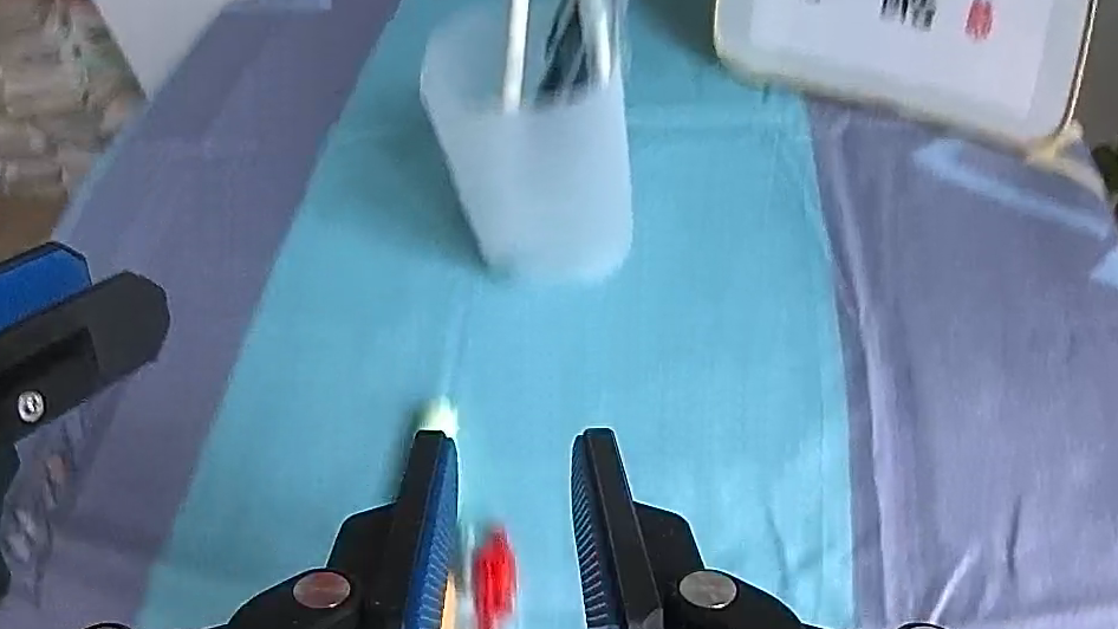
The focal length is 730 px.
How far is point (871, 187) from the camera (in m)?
0.30
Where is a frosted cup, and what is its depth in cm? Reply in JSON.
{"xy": [539, 177], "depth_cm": 24.9}
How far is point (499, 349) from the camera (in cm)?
28.3
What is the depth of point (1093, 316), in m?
0.23
